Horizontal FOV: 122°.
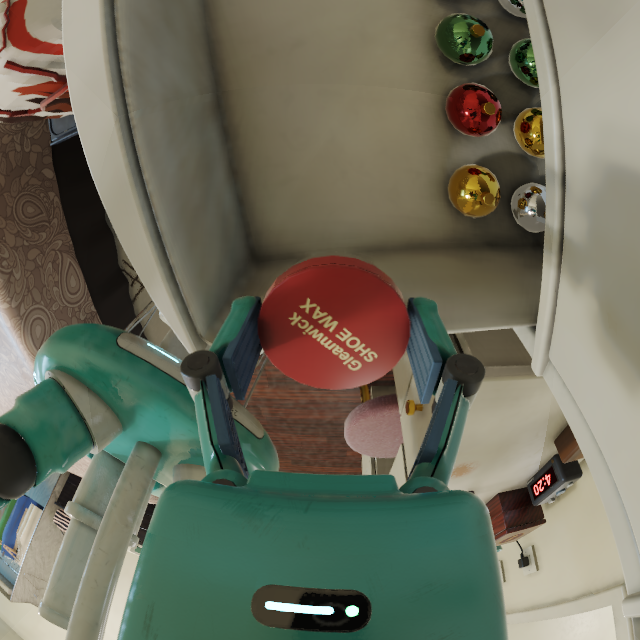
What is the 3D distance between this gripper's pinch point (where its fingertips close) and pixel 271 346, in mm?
30

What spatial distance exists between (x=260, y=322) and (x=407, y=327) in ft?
0.213

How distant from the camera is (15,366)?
673mm

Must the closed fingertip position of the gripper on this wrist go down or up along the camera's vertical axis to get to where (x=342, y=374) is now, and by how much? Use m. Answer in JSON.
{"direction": "down", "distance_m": 0.023}

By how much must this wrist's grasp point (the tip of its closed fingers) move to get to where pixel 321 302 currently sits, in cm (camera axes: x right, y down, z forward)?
(-0.6, -1.2, -1.2)

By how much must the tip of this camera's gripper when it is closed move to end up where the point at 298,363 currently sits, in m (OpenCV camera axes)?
(-0.017, 0.017, 0.008)

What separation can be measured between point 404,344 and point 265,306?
0.065 metres

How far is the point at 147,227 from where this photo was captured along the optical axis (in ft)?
0.515

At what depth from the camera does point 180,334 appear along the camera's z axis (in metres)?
0.201

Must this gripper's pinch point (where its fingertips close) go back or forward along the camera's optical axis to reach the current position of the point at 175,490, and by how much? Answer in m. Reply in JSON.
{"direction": "back", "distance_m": 0.086}

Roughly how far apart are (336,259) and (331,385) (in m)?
0.067

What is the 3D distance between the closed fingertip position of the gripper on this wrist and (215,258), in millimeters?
153

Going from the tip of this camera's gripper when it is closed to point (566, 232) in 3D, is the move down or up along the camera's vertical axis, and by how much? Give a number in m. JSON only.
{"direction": "up", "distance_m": 0.050}

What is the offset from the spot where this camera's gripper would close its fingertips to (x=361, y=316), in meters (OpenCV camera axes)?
(0.011, -0.006, -0.010)

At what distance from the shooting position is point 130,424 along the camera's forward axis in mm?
380

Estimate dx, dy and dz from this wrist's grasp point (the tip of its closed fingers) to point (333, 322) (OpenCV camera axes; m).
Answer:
(-0.001, -0.003, -0.007)

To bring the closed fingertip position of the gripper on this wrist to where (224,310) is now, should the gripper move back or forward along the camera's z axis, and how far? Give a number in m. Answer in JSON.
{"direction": "forward", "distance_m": 0.114}

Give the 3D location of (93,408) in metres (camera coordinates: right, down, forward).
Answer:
(-0.325, 0.127, 0.333)

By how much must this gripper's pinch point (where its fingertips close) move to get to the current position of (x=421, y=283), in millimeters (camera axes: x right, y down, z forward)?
(83, -36, 117)

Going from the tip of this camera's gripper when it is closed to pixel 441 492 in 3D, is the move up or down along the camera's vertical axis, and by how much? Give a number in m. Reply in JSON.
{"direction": "down", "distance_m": 0.031}
